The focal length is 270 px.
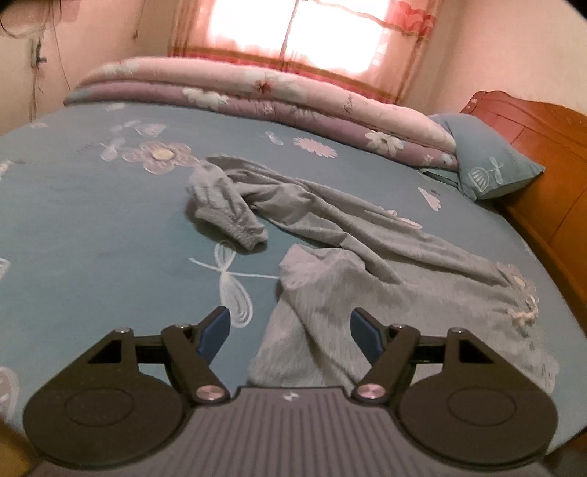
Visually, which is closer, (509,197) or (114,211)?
(114,211)

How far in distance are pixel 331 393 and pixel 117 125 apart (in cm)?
85.2

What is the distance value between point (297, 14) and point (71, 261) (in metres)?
2.453

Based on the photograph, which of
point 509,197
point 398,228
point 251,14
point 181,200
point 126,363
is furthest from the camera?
point 251,14

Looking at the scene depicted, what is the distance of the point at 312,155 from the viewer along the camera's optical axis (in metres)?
0.739

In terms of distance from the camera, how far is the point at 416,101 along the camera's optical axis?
2.075 metres

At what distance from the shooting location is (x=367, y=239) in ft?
1.397

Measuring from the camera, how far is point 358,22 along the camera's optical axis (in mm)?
1694

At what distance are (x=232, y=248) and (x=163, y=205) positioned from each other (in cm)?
14.3

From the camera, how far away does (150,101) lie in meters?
0.857

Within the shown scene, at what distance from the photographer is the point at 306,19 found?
5.604 feet

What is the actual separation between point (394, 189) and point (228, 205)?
52.4cm

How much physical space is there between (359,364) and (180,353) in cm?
20.8

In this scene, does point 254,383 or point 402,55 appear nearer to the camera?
point 254,383

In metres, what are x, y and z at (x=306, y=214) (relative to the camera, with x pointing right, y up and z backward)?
(0.026, 0.052, -0.441)

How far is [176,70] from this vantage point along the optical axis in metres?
0.838

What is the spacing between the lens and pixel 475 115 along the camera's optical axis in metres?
1.258

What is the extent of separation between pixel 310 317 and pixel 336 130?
2.835 ft

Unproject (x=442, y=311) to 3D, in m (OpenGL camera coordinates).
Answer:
(0.216, -0.094, -0.338)

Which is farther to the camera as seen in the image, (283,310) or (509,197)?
(509,197)

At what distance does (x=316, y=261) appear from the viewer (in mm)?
333

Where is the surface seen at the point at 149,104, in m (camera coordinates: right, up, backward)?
(-0.550, 0.550, -0.849)

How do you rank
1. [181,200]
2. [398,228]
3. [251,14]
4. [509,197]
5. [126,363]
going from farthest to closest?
[251,14] > [509,197] > [398,228] > [181,200] > [126,363]
